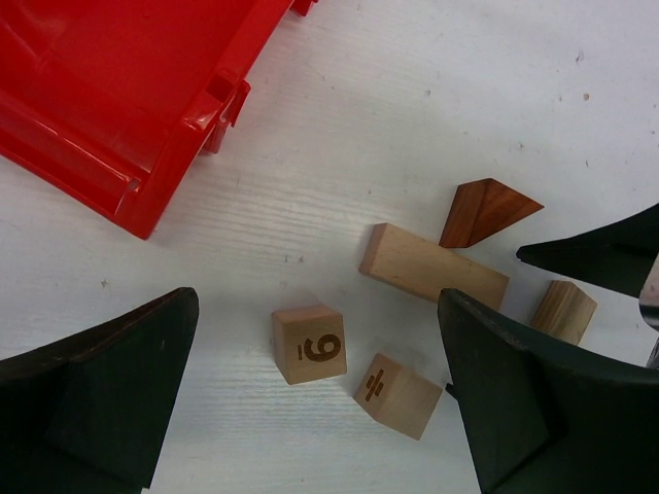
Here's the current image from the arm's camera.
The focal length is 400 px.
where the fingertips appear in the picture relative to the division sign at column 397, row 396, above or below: above
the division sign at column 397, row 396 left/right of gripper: right
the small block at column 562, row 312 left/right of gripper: right
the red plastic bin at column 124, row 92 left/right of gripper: left
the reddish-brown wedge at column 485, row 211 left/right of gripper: right
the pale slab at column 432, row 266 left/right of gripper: right
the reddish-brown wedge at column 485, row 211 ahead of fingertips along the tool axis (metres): 0.081
